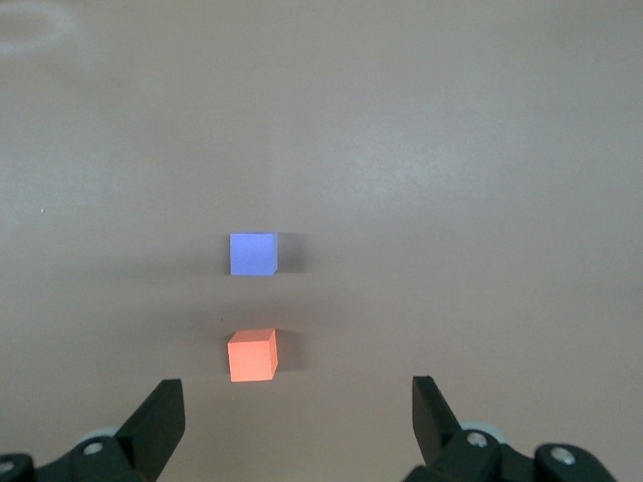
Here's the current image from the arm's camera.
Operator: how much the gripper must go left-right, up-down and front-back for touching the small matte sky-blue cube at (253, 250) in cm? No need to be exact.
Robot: left: 9, up: 0, forward: 39
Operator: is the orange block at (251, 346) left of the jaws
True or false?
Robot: True
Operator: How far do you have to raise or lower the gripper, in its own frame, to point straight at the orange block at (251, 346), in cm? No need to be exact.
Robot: down: 14
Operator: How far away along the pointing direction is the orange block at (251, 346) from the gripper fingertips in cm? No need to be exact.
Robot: 39
